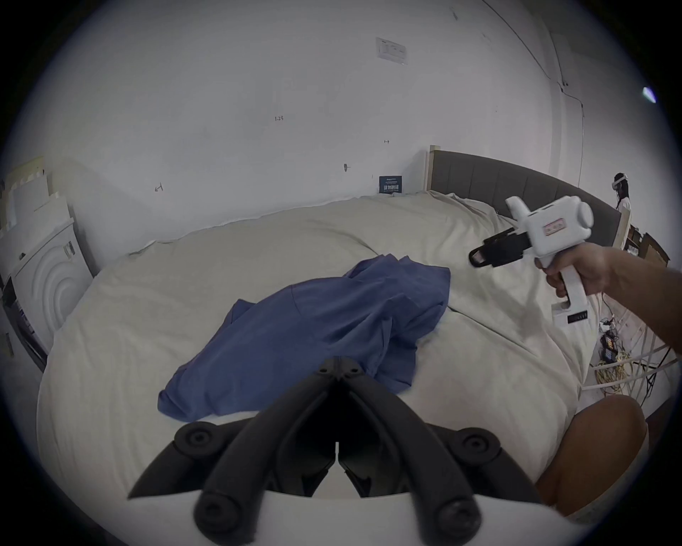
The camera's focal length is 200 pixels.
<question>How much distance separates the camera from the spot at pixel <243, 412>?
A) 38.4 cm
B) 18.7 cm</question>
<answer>B</answer>
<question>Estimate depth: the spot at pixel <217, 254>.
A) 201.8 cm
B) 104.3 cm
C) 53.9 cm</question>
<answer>C</answer>
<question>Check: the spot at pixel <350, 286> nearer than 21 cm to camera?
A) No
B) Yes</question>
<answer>A</answer>
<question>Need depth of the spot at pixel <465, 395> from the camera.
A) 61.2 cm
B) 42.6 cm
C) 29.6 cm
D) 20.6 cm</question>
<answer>D</answer>
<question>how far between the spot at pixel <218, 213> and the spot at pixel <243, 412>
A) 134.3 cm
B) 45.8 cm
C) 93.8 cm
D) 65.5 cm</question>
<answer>C</answer>
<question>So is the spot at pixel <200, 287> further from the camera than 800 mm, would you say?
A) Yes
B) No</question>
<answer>B</answer>
